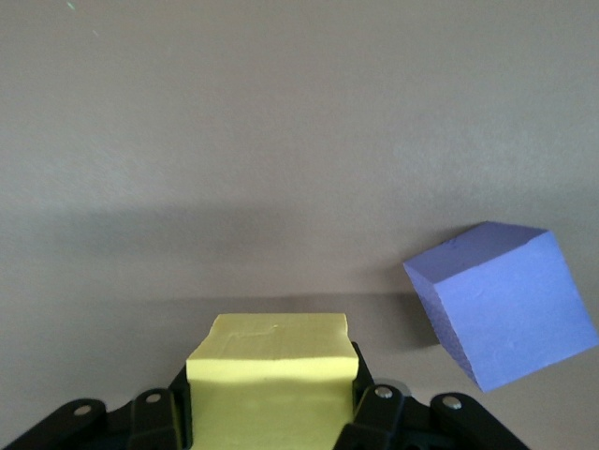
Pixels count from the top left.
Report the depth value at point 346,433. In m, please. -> 0.087 meters
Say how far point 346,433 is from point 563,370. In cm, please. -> 21.7 centimeters
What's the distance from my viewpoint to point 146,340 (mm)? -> 236 millimeters
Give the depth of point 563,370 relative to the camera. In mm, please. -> 231 millimeters
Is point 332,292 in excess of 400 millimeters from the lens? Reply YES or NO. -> NO
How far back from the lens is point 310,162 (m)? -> 0.225 meters
